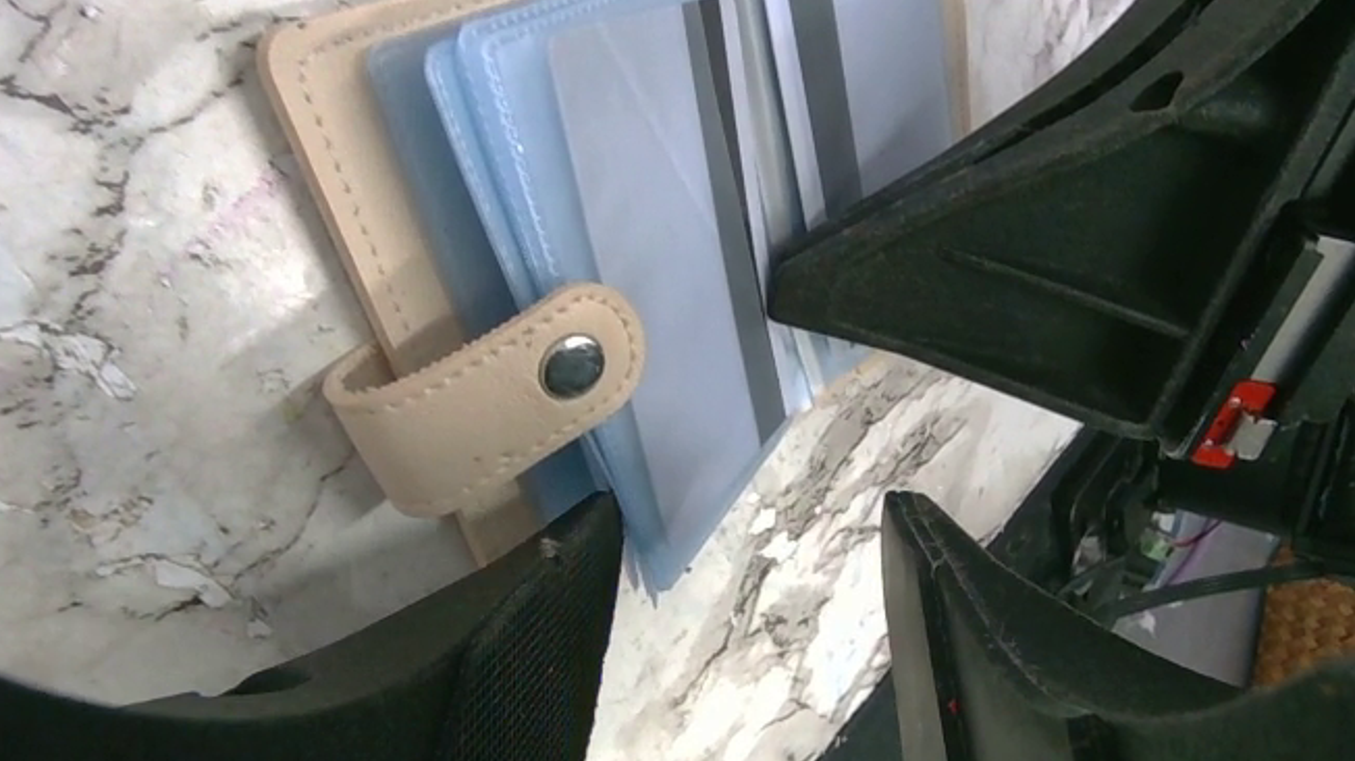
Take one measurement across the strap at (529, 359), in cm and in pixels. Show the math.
Real span ~ 4.2 cm
Edge pixels: (363, 457), (626, 302)
Span in pixels = sqrt((626 - 363)**2 + (457 - 302)**2) = 305 px
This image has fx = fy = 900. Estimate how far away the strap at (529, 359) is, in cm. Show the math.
Depth = focal length * real span / span in pixels = 900 * 4.2 / 305 = 12.4 cm
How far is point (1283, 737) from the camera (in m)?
0.037
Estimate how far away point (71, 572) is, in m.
0.107
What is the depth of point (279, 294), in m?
0.119
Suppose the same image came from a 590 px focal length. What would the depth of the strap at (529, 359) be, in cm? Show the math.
Depth = focal length * real span / span in pixels = 590 * 4.2 / 305 = 8.1 cm
